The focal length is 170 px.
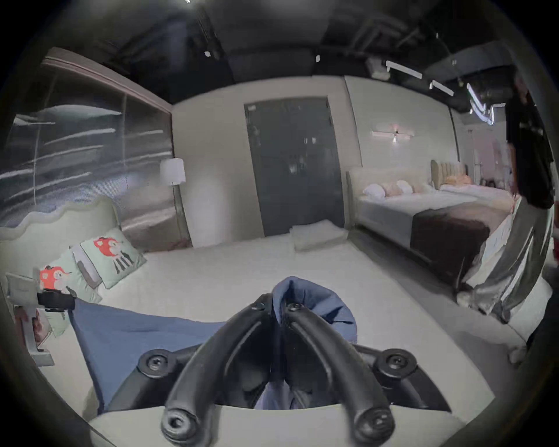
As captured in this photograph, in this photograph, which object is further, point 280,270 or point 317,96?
point 317,96

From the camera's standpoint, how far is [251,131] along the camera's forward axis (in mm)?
2389

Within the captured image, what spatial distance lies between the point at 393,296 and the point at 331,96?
3.135 m

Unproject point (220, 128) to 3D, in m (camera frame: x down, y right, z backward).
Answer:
(-1.601, -0.987, -2.343)

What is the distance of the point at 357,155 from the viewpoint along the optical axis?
99.54 inches

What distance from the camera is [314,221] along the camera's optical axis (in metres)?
2.798

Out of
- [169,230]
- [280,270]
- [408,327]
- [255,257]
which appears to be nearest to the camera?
[408,327]

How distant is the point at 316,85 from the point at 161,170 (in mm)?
2829

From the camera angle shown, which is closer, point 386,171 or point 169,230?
point 169,230

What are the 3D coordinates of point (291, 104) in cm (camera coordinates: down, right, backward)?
(-200.9, 20.1, -228.7)

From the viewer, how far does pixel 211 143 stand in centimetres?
239.9

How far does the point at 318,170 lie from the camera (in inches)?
101.89

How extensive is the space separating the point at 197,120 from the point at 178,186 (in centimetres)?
121.0

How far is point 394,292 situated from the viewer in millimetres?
426

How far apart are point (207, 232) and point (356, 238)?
7.961ft

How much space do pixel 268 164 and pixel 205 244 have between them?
176.7cm

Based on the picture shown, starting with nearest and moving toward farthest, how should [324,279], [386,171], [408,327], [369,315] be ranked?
[408,327] < [369,315] < [324,279] < [386,171]

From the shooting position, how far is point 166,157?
2163 mm

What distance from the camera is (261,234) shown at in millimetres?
2805

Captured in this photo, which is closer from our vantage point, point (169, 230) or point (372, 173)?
point (169, 230)

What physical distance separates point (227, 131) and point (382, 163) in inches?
109.78

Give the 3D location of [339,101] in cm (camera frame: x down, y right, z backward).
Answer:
(-217.0, 105.7, -227.8)

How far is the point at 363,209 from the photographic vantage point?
2272 millimetres
